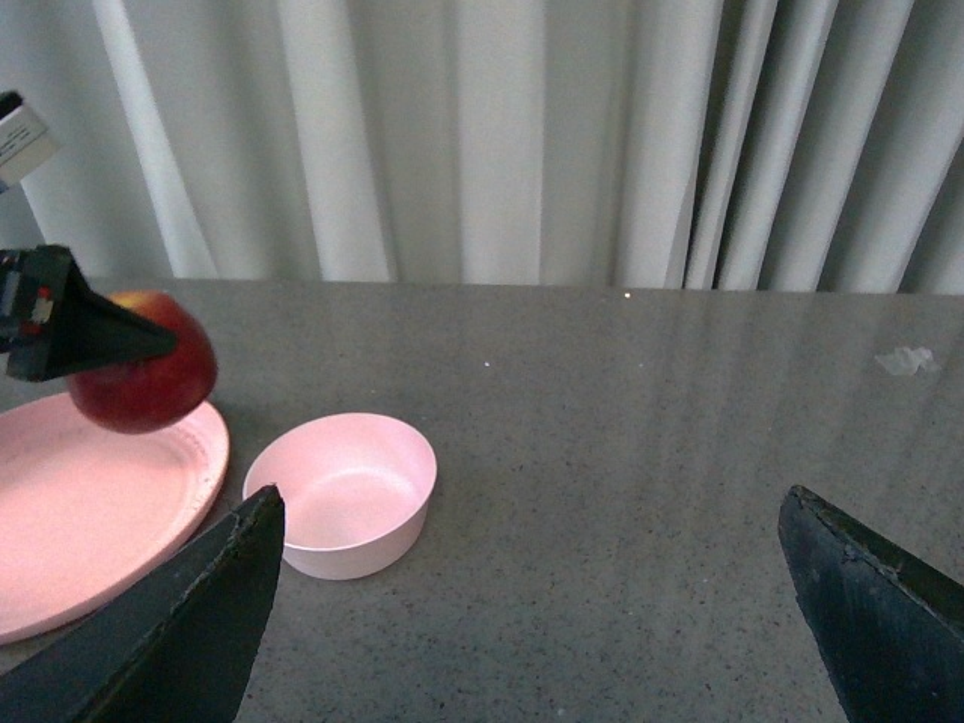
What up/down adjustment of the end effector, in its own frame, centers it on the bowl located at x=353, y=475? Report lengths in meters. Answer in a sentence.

For the arm to point straight at the bowl located at x=353, y=475, its up/down shift in the gripper frame is 0.222 meters down.

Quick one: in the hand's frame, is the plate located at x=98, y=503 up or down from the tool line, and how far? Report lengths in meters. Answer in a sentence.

The TCP, moving up or down in gripper coordinates to center on the plate located at x=98, y=503, needs to go 0.222 meters down.

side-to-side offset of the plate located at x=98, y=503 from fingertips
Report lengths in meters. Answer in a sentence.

The TCP must translate sideways to align with the plate located at x=98, y=503, by 0.279 meters to the left.

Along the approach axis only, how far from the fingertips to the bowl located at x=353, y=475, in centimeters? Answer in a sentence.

The approach-axis offset between the TCP and the bowl located at x=353, y=475 is 27.0 centimeters.

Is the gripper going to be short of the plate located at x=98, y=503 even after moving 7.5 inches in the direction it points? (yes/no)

Yes

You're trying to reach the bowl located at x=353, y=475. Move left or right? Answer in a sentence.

The bowl located at x=353, y=475 lies to the gripper's left.

